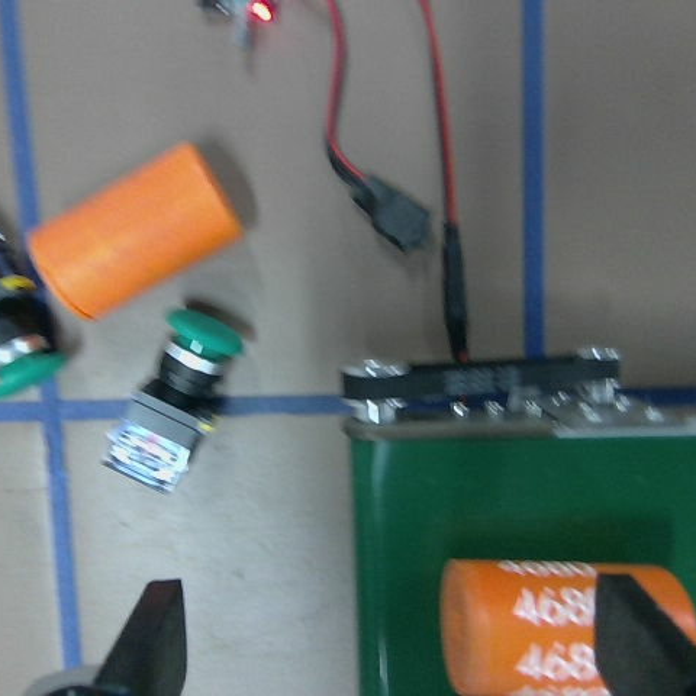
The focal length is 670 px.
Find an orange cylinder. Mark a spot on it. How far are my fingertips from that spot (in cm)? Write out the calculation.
Where the fingertips would meet: pixel (383, 591), depth ≈ 16.0 cm
Orange cylinder: pixel (164, 216), depth ≈ 27.7 cm
Ahead = object depth - fingertip depth = 27.7 - 16.0 = 11.7 cm
Right of the fingertips ≈ -8.1 cm
Down from the fingertips ≈ -11.3 cm
Distance = sqrt(ahead^2 + right^2 + down^2) = sqrt(11.7^2 + (-8.1)^2 + (-11.3)^2) = 18.2 cm
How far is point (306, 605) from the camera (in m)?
0.343
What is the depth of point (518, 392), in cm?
27.4
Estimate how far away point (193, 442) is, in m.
0.304
